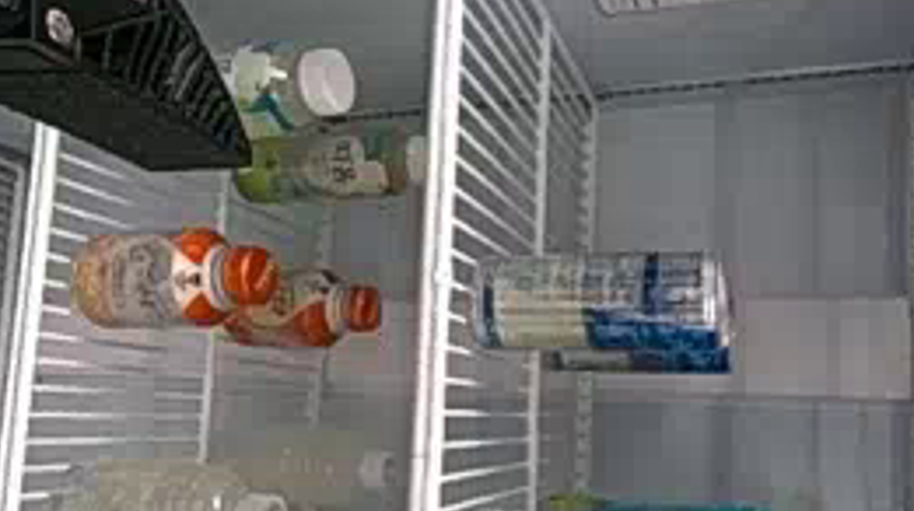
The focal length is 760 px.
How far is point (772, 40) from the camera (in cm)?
59.4
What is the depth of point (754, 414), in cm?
66.4
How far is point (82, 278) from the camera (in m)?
0.478
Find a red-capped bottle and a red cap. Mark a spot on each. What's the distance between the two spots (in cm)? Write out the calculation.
Red-capped bottle: pixel (162, 281), depth ≈ 46.8 cm
Red cap: pixel (362, 302), depth ≈ 61.2 cm
Difference in the image plane ≈ 9.5 cm
Depth difference = 61.2 - 46.8 = 14.4 cm
Distance = √(difference in the image plane² + depth difference²) = √(9.5² + 14.4²) = 17.3 cm
